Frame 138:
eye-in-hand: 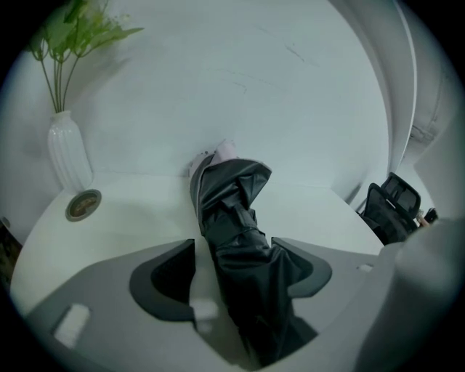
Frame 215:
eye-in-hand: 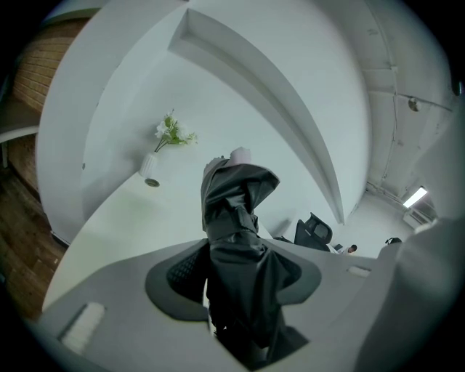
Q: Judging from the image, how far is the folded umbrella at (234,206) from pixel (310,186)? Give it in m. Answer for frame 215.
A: about 1.182m
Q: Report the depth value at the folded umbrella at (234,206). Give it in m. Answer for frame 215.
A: about 0.101m
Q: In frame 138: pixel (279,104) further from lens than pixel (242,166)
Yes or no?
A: yes
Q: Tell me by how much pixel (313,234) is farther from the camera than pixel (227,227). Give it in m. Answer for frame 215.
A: about 0.690m
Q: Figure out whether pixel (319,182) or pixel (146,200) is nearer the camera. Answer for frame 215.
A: pixel (146,200)
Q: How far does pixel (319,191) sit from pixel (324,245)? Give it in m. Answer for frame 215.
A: about 0.651m
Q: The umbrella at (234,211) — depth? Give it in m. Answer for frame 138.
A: about 0.101m
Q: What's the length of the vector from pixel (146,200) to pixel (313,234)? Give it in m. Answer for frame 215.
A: about 1.158m
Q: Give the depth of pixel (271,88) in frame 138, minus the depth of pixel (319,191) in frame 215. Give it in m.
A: -0.946m
